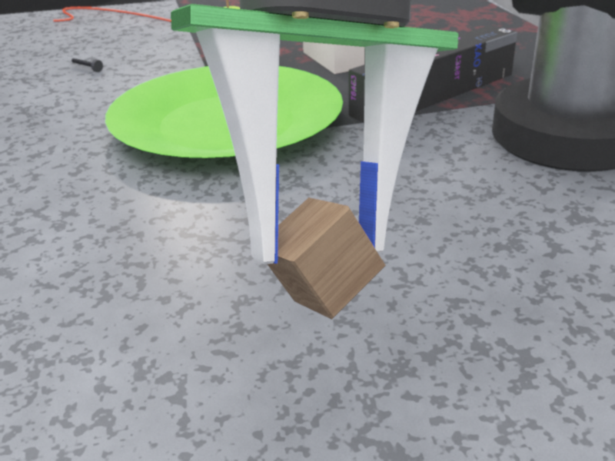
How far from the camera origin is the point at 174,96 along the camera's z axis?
706 mm

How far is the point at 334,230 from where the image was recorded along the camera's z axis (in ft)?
0.743

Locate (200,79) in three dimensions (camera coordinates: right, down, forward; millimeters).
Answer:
(-112, -158, 729)

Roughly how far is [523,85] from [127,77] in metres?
0.429

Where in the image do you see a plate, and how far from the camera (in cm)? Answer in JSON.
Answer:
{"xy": [198, 117], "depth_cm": 67.3}

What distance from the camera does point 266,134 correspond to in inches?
8.57

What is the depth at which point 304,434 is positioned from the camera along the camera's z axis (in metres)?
0.348

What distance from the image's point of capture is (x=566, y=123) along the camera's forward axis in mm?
561

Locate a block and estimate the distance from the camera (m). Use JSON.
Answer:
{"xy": [324, 257], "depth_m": 0.226}

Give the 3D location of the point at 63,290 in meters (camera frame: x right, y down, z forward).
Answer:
(-0.159, 0.039, 0.455)

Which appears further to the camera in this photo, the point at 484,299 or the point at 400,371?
the point at 484,299

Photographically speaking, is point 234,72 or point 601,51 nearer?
point 234,72

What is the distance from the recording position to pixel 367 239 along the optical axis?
9.20 inches

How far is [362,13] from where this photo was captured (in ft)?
0.706

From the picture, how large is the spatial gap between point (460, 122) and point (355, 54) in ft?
0.568

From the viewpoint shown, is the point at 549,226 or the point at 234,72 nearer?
the point at 234,72

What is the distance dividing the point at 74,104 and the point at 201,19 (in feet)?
1.874

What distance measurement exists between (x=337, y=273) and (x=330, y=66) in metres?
0.578

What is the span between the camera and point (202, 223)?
51.8 centimetres
